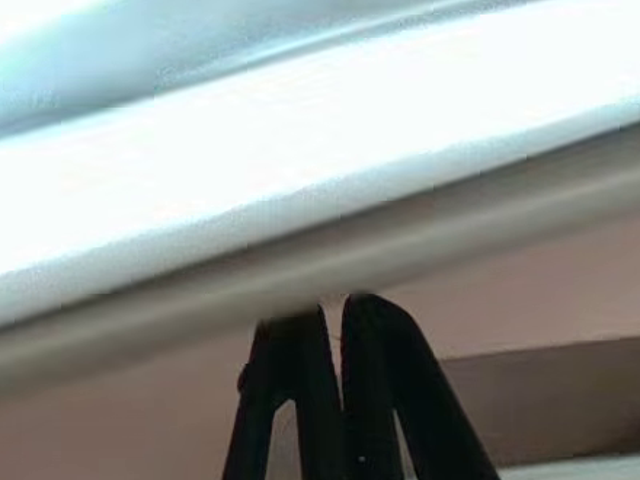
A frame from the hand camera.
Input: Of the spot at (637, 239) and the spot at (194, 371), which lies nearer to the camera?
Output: spot at (194, 371)
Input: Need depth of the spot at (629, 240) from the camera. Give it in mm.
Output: 291
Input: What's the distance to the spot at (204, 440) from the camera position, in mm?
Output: 260
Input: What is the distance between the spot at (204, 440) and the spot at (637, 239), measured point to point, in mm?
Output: 143
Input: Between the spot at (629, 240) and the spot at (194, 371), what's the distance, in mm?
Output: 137
